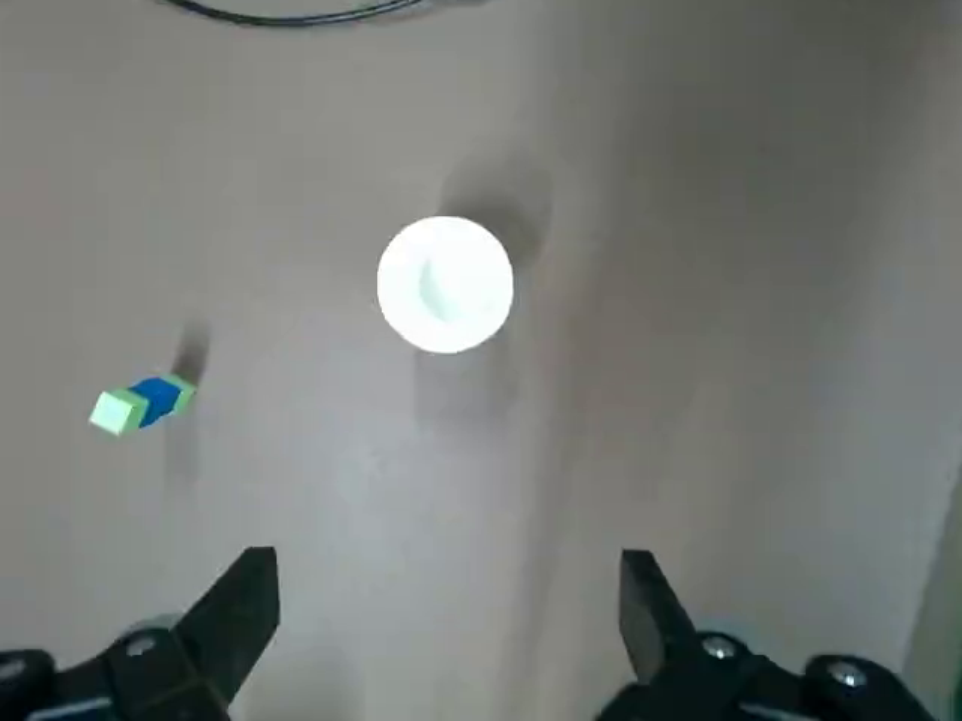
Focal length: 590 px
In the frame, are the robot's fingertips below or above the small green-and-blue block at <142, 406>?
In the frame, the robot's fingertips are below the small green-and-blue block at <142, 406>.

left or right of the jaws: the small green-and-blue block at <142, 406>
My answer: left.

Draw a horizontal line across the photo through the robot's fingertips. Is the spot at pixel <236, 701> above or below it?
The spot at pixel <236, 701> appears below the robot's fingertips in the photo.

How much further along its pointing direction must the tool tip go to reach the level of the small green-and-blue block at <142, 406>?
Approx. 0.208 metres.

